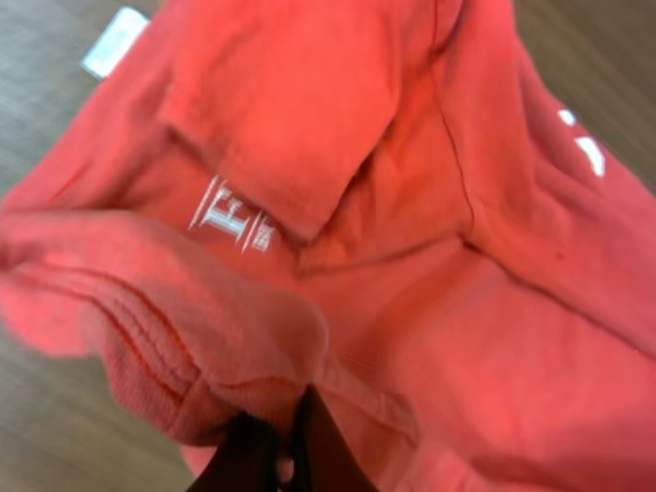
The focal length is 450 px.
What's the depth to the point at (x=606, y=30)? Roughly is fine.
290 mm from the camera.
dist the point at (x=51, y=470) to the point at (x=0, y=328)? Roughly is fine.
My estimate is 69 mm.
What depth would a depth sensor at the camera report for the point at (x=89, y=62)? Roughly is fine.
It's roughly 188 mm from the lens.
How far does the point at (x=0, y=328) lie from the point of view of this shot? Roughly is fine.
Maybe 180 mm.
